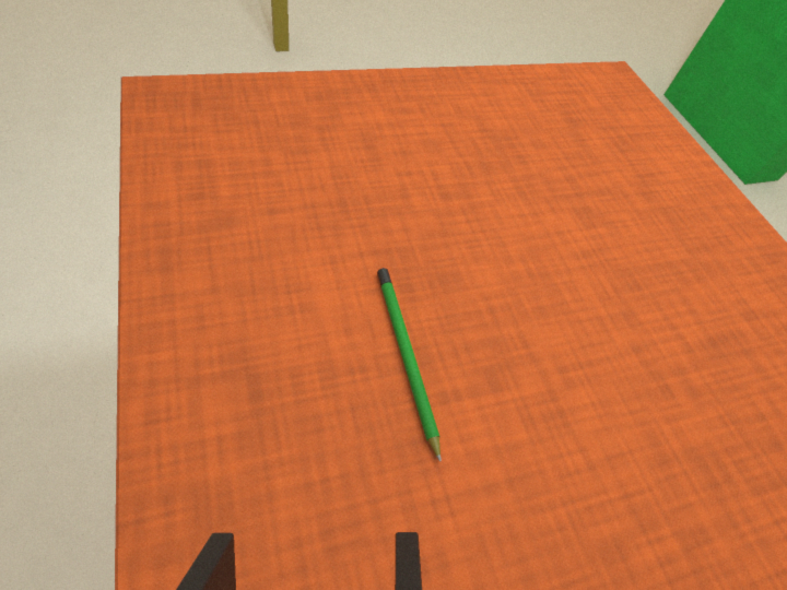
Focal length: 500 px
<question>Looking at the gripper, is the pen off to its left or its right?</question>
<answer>right</answer>
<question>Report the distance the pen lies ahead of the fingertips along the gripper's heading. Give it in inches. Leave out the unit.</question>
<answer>7.9</answer>
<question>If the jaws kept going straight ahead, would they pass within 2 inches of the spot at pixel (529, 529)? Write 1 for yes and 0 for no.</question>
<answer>0</answer>
